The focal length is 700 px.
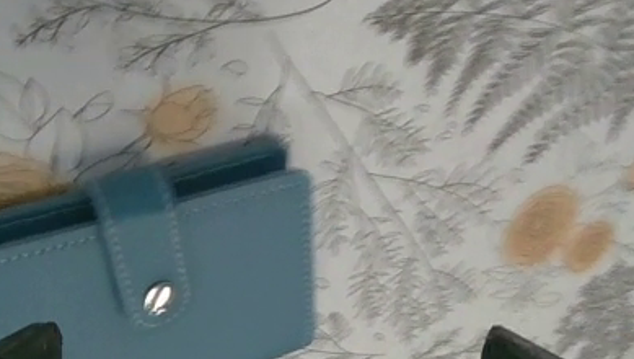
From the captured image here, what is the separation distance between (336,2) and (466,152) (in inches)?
3.29

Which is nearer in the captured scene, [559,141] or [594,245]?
[559,141]

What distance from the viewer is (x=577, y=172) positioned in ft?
0.980

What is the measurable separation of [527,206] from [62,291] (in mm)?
190

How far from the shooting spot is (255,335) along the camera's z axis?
22.6 centimetres

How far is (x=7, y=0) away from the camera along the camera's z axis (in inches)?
6.42

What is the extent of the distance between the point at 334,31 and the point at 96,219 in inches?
3.44

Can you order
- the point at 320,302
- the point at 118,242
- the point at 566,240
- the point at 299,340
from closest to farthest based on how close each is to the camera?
1. the point at 118,242
2. the point at 299,340
3. the point at 320,302
4. the point at 566,240

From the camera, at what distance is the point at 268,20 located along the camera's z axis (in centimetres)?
19.8

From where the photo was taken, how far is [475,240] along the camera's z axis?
28.6 cm

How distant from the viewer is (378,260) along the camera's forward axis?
0.265 m

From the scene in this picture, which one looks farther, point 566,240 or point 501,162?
point 566,240

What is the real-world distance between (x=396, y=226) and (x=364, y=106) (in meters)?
0.054

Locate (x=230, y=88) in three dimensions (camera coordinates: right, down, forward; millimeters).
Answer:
(-25, -25, 202)

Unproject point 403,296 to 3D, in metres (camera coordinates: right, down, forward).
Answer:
(0.034, 0.047, 0.281)

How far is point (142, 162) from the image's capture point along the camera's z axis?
0.198 meters

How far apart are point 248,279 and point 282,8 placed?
8.0 cm

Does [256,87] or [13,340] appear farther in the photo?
[256,87]

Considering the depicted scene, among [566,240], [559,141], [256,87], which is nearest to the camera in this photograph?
[256,87]

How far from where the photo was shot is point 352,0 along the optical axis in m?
0.209

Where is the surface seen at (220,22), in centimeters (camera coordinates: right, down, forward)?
(-2.6, -4.2, 19.2)

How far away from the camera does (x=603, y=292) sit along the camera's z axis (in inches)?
13.96

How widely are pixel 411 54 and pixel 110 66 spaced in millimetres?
96
